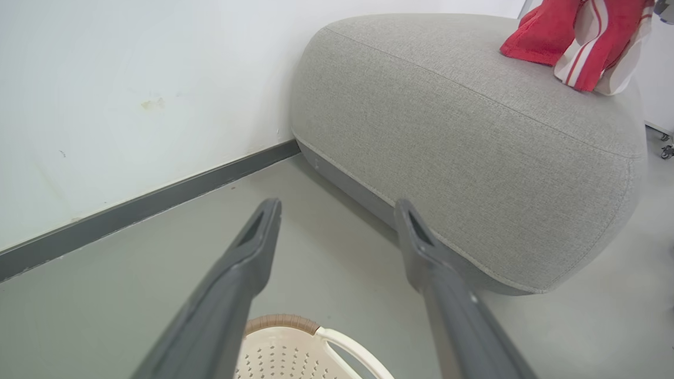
Input: For this image, determine the depth of the spot at pixel (610, 138). Report lengths in millimeters.
Output: 318 millimeters
Input: I need the depth offset of the spot at pixel (32, 245) relative to the spot at pixel (120, 371), please. Report lengths in millimeters.
Output: 55 millimeters
Input: How far is the spot at pixel (503, 302) from me, looking through this camera in millimeters?
Output: 522 millimeters
